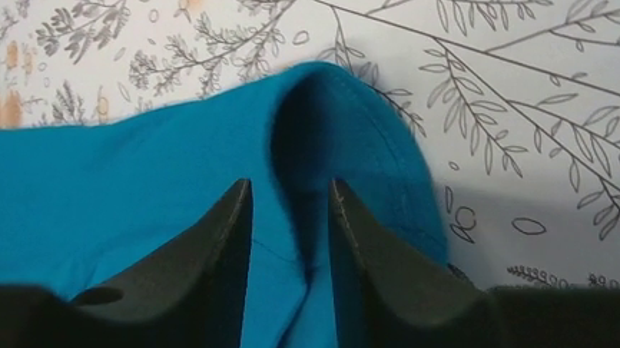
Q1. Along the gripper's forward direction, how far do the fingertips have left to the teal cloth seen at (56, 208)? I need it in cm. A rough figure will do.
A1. 8cm along the approach axis.

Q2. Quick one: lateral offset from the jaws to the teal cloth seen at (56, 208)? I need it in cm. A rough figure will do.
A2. 13cm left.

